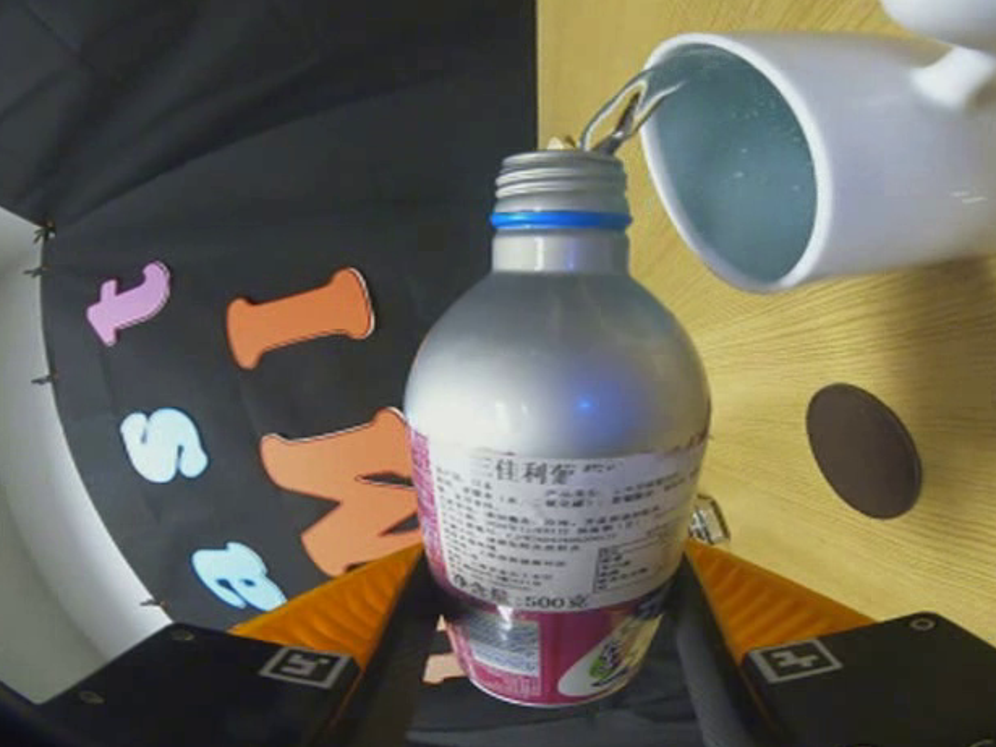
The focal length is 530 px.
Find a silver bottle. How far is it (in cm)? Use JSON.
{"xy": [554, 384], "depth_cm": 9.1}
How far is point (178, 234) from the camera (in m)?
0.903
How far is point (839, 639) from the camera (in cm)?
7.1
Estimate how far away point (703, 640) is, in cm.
9.1
